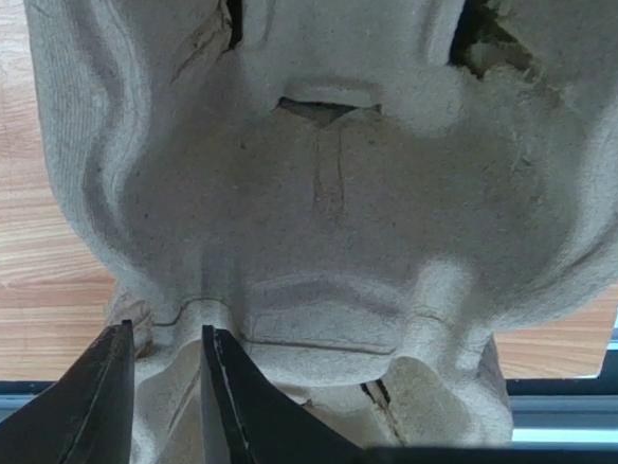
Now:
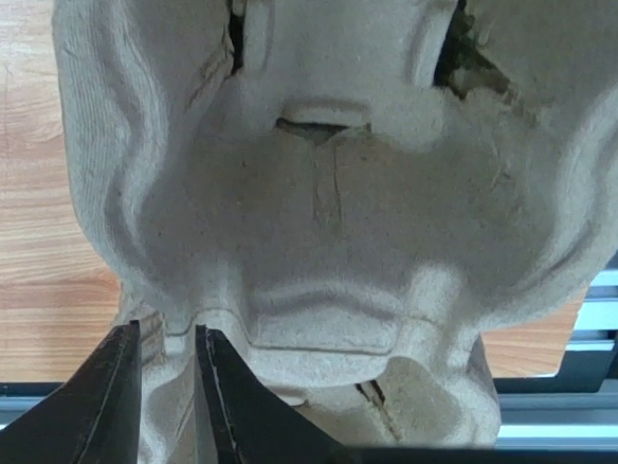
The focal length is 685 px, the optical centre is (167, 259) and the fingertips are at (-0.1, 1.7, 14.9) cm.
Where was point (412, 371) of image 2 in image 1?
[419, 372]
